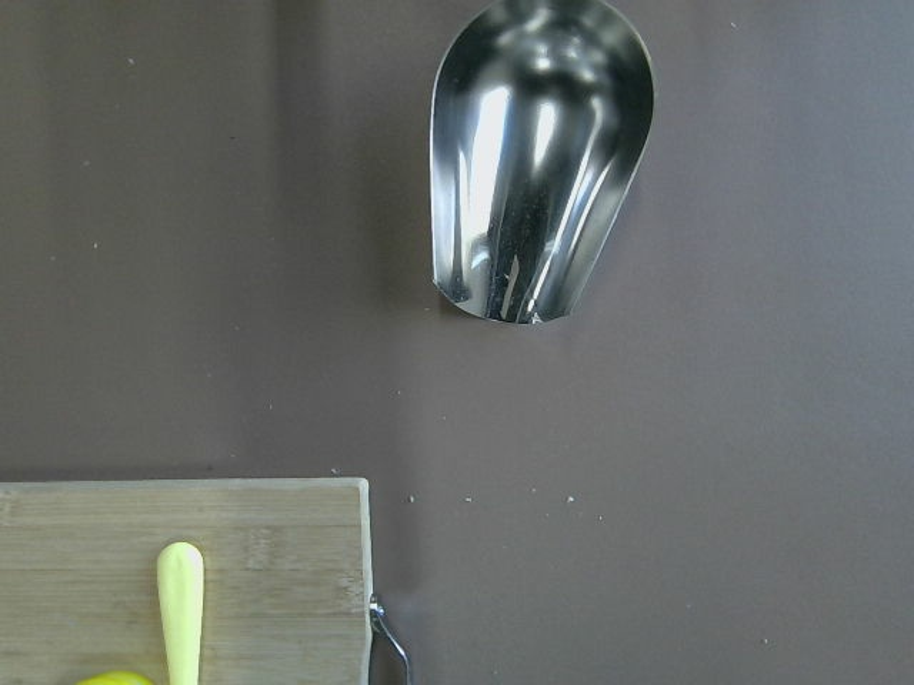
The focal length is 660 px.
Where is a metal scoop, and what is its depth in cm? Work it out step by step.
Location: (544, 86)
Opposite edges: (432, 161), (639, 161)
Span in pixels = 639 - 432 = 207 px
Real span ≈ 9.3 cm
Distance from the camera = focal length × real span / span in pixels = 660 × 9.3 / 207 = 29.7 cm
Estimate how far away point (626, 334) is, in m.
0.331
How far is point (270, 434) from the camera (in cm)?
34.2
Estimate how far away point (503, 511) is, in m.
0.338
